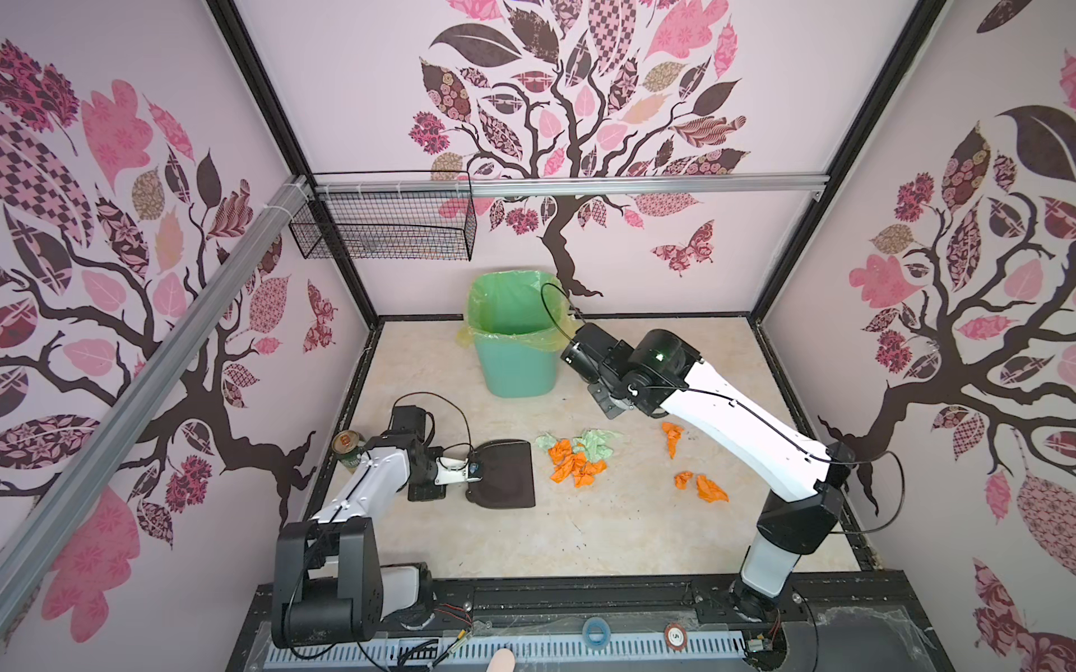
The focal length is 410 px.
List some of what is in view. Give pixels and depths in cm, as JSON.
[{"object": "small green paper scrap", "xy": [548, 439], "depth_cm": 95.6}, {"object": "large orange paper clump", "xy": [571, 464], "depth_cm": 92.1}, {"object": "black wire mesh basket", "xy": [434, 223], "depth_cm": 80.9}, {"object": "orange scrap", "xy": [707, 489], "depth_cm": 87.9}, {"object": "small orange scrap front", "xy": [681, 480], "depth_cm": 89.7}]
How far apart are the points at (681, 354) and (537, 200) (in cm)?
66.5
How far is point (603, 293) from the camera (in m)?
1.235
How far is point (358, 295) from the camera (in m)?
1.158
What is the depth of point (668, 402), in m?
0.468
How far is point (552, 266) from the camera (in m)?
1.148
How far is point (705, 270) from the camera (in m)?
1.171
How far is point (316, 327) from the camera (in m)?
0.990
